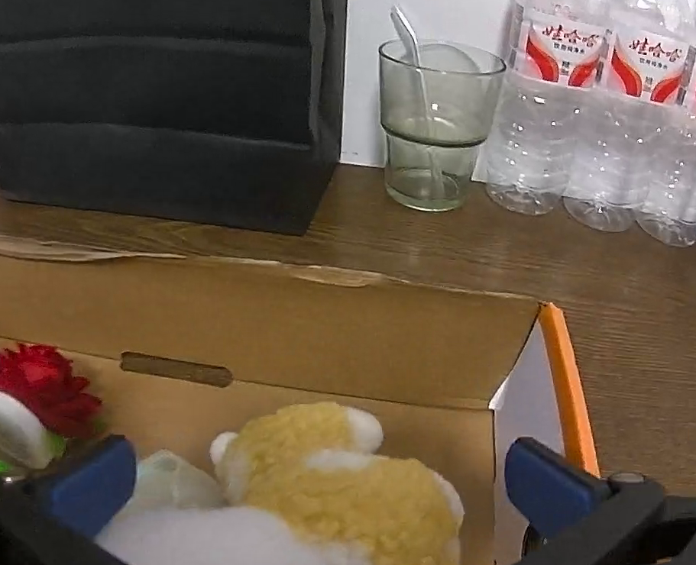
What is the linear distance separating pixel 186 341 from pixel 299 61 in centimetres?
16.5

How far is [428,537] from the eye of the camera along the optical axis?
5.42 inches

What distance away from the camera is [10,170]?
1.245 feet

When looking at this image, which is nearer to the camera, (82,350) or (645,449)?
(645,449)

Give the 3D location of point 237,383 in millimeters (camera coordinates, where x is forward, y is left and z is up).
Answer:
(268, 53, -49)

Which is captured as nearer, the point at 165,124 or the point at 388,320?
the point at 388,320

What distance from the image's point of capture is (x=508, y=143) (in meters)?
0.387

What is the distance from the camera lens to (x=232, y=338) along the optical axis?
0.252 m

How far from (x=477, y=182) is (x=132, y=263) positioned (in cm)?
29.6

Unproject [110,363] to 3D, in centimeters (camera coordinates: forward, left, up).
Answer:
(27.2, 12.1, -4.1)

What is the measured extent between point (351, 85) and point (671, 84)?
0.239 meters

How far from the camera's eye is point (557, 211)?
42.1 centimetres

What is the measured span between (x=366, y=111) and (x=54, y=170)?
0.243m

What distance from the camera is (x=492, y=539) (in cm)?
21.0

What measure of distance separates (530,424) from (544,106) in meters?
0.240

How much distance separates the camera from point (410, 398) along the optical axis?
0.261 meters

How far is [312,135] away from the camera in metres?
0.331

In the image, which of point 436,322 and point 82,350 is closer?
point 436,322

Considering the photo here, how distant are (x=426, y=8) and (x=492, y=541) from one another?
353 millimetres

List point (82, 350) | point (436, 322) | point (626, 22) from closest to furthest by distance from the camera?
1. point (436, 322)
2. point (82, 350)
3. point (626, 22)

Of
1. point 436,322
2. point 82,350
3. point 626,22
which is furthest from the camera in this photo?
point 626,22

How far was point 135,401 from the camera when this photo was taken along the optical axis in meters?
0.254

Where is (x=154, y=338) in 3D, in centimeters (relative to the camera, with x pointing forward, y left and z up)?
(26.1, 9.2, -2.7)
